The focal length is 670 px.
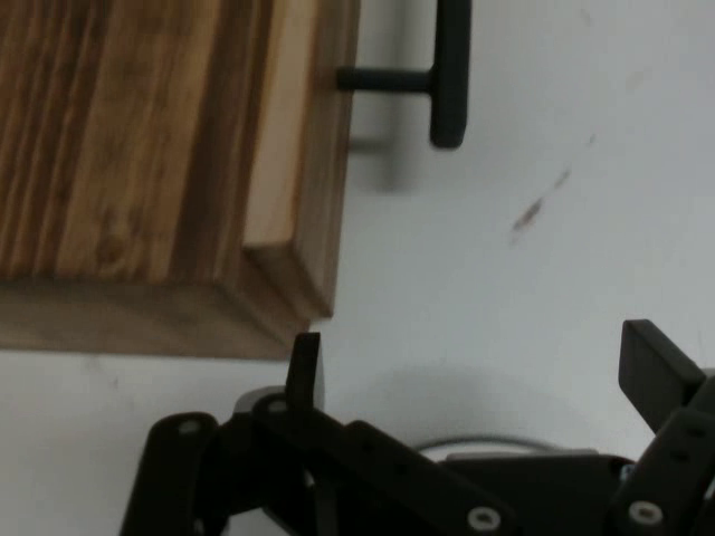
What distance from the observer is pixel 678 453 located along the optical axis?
0.356 feet

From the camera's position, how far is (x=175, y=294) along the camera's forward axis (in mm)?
200

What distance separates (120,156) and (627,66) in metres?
0.257

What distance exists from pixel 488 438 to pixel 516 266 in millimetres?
79

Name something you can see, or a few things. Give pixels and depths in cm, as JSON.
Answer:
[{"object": "plate", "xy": [492, 443], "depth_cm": 27.2}, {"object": "box", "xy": [134, 145], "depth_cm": 19.9}, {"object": "handle", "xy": [447, 73], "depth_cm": 27.6}]

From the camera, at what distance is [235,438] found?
0.446ft

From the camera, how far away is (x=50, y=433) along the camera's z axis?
0.301 m

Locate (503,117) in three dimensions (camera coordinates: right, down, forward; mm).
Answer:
(72, -74, 336)

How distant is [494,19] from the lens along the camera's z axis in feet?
1.170

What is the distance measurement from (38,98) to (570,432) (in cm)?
23.3

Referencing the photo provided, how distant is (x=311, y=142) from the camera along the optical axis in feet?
0.733

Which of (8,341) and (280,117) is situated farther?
(8,341)

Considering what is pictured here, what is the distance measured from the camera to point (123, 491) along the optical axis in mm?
290

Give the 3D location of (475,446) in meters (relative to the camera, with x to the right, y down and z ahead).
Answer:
(0.046, 0.071, 0.269)

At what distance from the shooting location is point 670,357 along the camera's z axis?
157 millimetres

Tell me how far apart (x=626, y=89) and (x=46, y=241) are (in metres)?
0.275

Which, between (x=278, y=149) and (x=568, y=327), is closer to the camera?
(x=278, y=149)

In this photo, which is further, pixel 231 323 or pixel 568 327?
pixel 568 327
